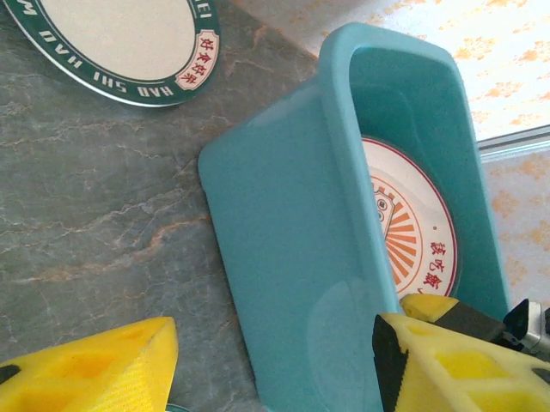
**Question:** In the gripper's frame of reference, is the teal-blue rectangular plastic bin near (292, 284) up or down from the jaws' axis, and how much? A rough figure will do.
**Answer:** 84mm down.

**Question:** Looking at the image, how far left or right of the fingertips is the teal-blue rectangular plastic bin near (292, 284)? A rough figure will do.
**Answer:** 13mm to the right.

